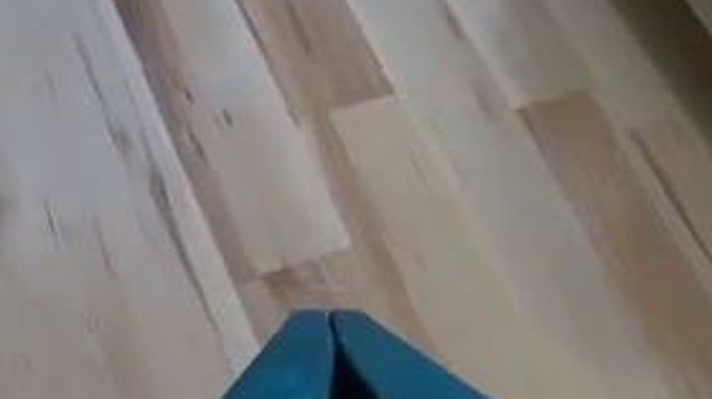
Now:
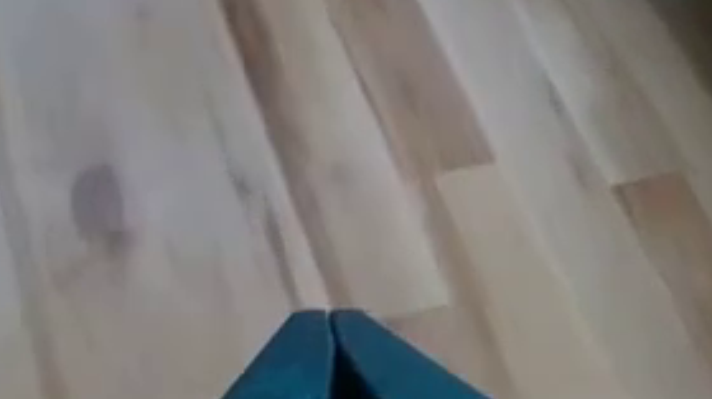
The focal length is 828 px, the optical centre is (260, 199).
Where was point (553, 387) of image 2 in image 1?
[460, 322]
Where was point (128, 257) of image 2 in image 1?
[1, 226]
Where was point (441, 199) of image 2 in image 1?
[337, 136]
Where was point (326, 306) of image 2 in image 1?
[219, 260]
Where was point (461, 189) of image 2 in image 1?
[357, 123]
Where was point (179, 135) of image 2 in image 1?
[51, 91]
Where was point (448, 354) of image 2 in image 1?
[351, 298]
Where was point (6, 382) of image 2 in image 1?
out of view
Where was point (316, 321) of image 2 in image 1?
on the gripper
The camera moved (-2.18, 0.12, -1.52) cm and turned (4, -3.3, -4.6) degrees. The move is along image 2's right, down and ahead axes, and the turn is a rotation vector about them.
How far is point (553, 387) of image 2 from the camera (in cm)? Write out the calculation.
Same point in image 1: (460, 322)
Lens distortion: small
With the camera's turn undone = (460, 322) rotated by (-4, 3.3, 4.6) degrees = (501, 402)
Parallax in x = 501 - 553 = -52 px
Pixels from centre = 501 - 260 = 241 px
Depth = (focal length * move right - pixels from centre * move ahead) / parallax = (828 * (-2.18) - 241 * (-1.52)) / (-52) = (-1805.04 - (-366.32)) / (-52) = -1438.72 / (-52) = 27.7 cm
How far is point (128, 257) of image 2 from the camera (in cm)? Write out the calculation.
Same point in image 1: (1, 226)
Lens distortion: small
With the camera's turn undone = (1, 226) rotated by (-4, 3.3, 4.6) degrees = (48, 264)
Parallax in x = 48 - 128 = -80 px
Pixels from centre = 48 - 260 = -212 px
Depth = (focal length * move right - pixels from centre * move ahead) / parallax = (828 * (-2.18) - (-212) * (-1.52)) / (-80) = (-1805.04 - 322.24) / (-80) = -2127.28 / (-80) = 26.6 cm
